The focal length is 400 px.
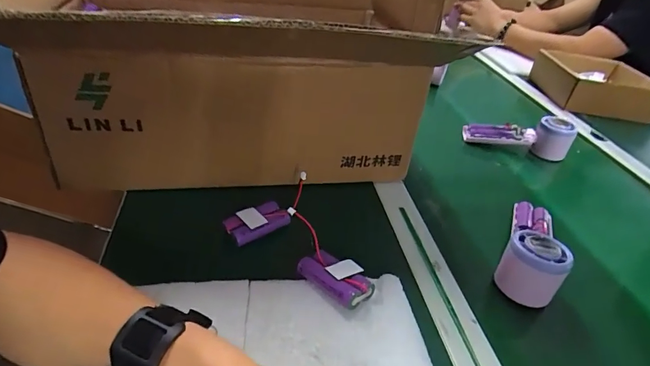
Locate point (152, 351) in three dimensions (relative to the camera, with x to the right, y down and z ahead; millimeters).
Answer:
(-102, 100, 238)

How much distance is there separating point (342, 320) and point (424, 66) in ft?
0.904

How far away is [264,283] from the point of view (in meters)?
0.365

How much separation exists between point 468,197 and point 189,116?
514 mm

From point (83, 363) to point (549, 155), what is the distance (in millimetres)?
670

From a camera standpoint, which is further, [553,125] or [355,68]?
[553,125]

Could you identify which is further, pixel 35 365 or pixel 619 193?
pixel 619 193

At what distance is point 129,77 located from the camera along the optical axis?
0.375 metres

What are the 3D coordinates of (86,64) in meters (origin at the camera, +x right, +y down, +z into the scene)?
(-0.217, -0.108, 0.366)

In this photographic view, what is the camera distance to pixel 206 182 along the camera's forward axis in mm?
460

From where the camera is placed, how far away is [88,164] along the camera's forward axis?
1.382ft

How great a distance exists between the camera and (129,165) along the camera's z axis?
429 millimetres

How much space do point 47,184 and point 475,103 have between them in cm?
108.1

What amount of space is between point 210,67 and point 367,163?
222 mm

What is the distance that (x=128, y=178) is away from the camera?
437mm

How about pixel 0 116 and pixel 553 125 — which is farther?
pixel 0 116

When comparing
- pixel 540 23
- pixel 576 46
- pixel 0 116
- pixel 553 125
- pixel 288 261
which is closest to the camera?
pixel 288 261

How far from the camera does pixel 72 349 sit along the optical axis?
0.852 ft

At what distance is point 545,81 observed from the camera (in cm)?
101.4

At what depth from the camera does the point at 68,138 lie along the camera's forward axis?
1.324 ft

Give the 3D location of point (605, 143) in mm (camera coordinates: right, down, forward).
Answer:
(502, -70, 719)

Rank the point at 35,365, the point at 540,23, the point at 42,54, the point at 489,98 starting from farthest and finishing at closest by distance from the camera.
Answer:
the point at 540,23, the point at 489,98, the point at 42,54, the point at 35,365

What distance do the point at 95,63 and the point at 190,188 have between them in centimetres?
16.8
